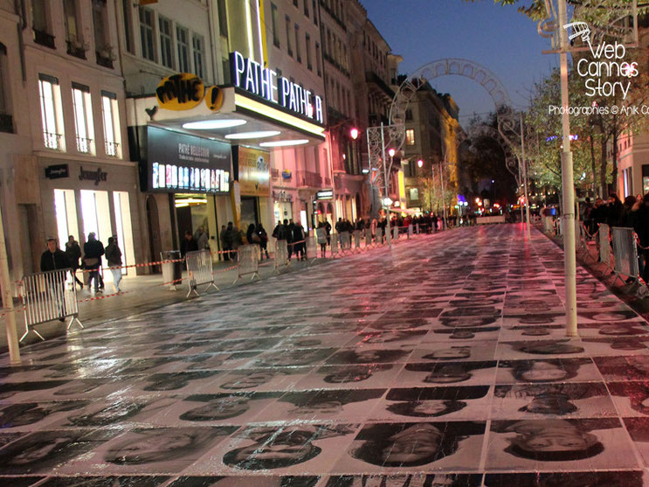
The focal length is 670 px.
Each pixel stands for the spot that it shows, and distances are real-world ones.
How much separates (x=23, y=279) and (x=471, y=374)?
30.0 ft

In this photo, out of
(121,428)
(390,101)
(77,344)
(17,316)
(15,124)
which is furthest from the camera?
(390,101)

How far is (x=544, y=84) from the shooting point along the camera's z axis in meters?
40.3

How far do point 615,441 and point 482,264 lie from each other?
16.7 m

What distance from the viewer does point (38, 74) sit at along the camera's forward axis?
21.3 meters

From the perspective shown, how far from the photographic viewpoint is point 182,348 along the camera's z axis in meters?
10.4

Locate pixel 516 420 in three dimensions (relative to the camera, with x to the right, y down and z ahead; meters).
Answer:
(1.59, 1.46, 5.51)

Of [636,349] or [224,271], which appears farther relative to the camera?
[224,271]

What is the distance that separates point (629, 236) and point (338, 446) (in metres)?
9.34

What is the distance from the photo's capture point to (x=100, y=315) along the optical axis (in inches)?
619

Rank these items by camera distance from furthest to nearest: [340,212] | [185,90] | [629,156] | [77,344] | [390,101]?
1. [390,101]
2. [340,212]
3. [629,156]
4. [185,90]
5. [77,344]

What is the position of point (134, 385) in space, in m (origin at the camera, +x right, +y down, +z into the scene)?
(-2.29, 1.70, 8.09)

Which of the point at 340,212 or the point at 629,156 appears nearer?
the point at 629,156

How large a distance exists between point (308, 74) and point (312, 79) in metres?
0.82

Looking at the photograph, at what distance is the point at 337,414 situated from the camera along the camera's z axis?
612 centimetres

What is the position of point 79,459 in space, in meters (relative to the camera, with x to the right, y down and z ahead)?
(-2.02, 1.78, 5.54)

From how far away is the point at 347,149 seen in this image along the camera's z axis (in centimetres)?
5860

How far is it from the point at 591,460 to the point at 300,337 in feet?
20.5

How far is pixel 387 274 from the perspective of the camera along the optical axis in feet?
66.1

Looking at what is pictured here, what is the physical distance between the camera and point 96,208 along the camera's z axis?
952 inches

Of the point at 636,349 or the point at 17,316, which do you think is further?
the point at 17,316

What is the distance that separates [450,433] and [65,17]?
72.9ft

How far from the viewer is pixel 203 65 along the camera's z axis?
106 feet
